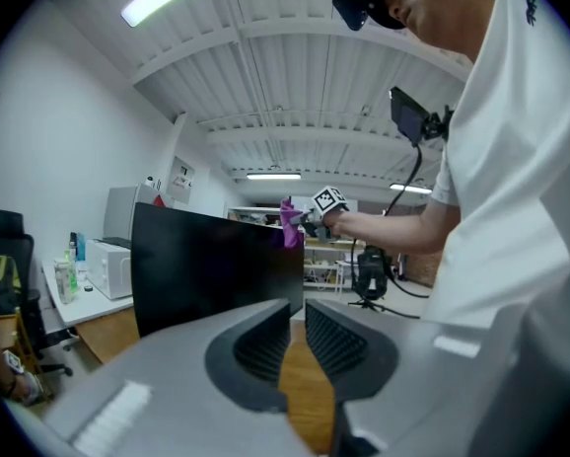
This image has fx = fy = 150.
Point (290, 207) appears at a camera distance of 53.2 centimeters.
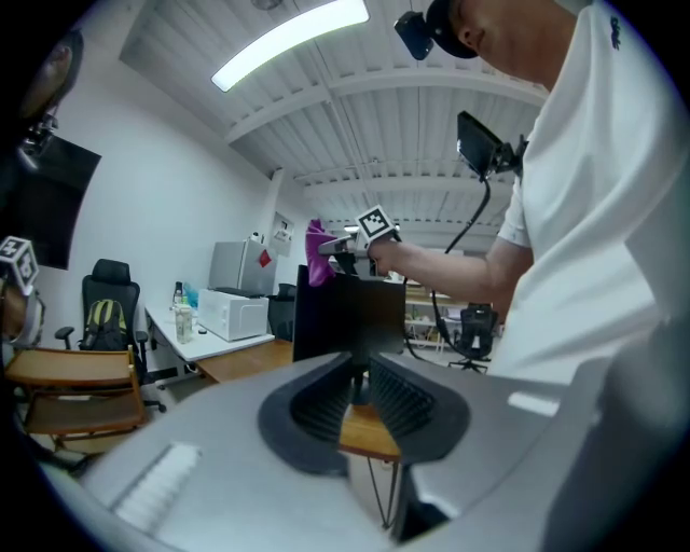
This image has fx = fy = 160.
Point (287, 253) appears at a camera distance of 236.0 centimeters.
